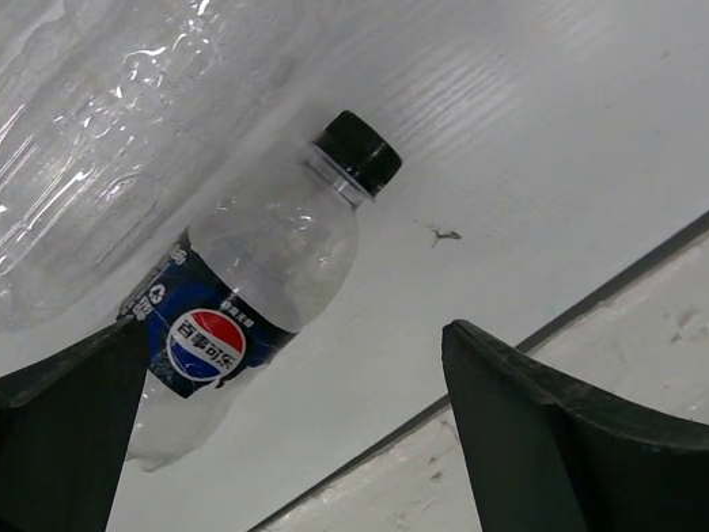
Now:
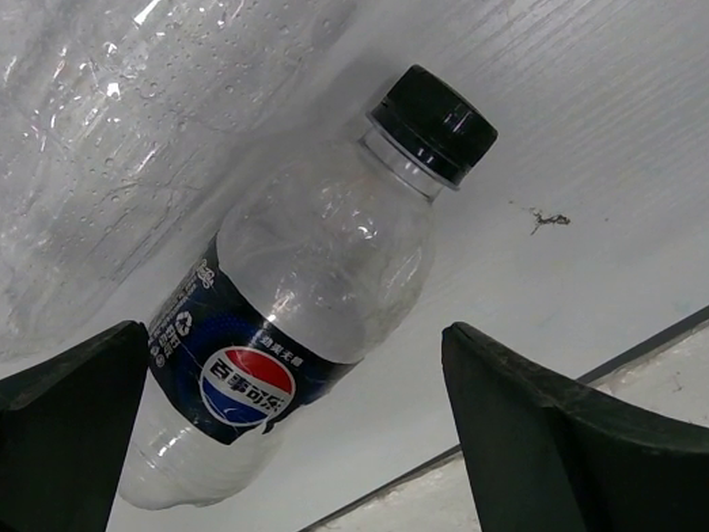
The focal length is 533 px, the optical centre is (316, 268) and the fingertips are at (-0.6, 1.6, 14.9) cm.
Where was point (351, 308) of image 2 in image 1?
[294, 281]
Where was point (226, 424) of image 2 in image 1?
[186, 377]
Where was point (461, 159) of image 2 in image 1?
[377, 178]
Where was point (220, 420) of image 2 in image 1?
[181, 373]
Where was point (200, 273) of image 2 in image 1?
[173, 255]
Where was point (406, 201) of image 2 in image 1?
[337, 204]
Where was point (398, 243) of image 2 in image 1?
[330, 234]
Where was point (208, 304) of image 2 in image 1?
[179, 276]
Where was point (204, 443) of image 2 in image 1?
[165, 396]
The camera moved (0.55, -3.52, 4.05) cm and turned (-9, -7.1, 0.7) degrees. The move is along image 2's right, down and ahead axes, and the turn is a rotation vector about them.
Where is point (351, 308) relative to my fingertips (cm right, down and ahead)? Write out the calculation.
Match in image 1: (294, 281)
Lens distortion: small
With the camera's turn undone = (294, 281) rotated by (9, 7.1, -0.7) degrees = (360, 197)
Disparity in y = 197 - 308 = -111 px
Pixels from centre = 197 - 268 = -71 px
Depth = (focal length × move down - pixels from centre × move ahead) / disparity = (533 × (-3.52) - (-71) × 4.05) / (-111) = (-1876.16 - (-287.55)) / (-111) = -1588.61 / (-111) = 14.3 cm
Right of the camera = (x - centre x) × depth / focal length = (351 - 316) × 14.3 / 533 = 0.9 cm
Down from the camera = (y - centre y) × depth / focal length = (308 - 268) × 14.3 / 533 = 1.1 cm
From the fingertips = (right, down, depth) - fingertips = (0.9, 1.1, 14.3) - (-0.6, 1.6, 14.9) = (1.5, -0.5, -0.6) cm
Between the fingers? yes
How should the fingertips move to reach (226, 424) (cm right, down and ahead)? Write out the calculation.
Match in image 1: (186, 377)
Lens distortion: small
With the camera's turn undone = (186, 377) rotated by (9, 7.1, -0.7) degrees = (257, 291)
Disparity in y = 291 - 424 = -133 px
Pixels from centre = 291 - 268 = 23 px
Depth = (focal length × move down - pixels from centre × move ahead) / disparity = (533 × (-3.52) - 23 × 4.05) / (-133) = (-1876.16 - 93.15) / (-133) = -1969.31 / (-133) = 14.8 cm
Right of the camera = (x - centre x) × depth / focal length = (226 - 316) × 14.8 / 533 = -2.5 cm
Down from the camera = (y - centre y) × depth / focal length = (424 - 268) × 14.8 / 533 = 4.3 cm
From the fingertips = (right, down, depth) - fingertips = (-2.5, 4.3, 14.8) - (-0.6, 1.6, 14.9) = (-1.9, 2.7, -0.1) cm
Between the fingers? maybe
